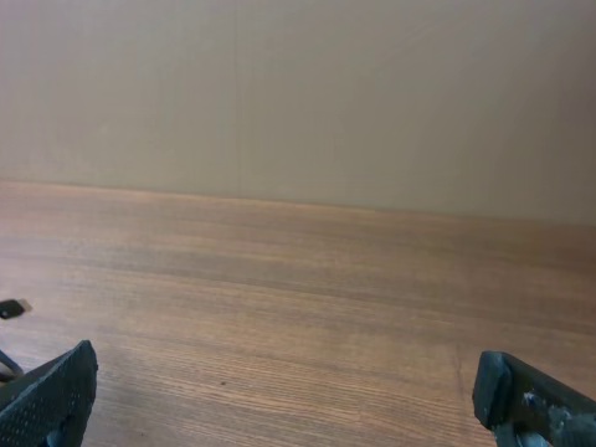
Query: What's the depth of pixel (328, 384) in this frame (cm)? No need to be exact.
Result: 32cm
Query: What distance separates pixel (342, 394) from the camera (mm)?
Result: 312mm
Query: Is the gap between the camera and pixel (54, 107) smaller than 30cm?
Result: No
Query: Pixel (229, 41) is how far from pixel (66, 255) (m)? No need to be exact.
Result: 0.36m
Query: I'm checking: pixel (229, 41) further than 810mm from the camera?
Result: No
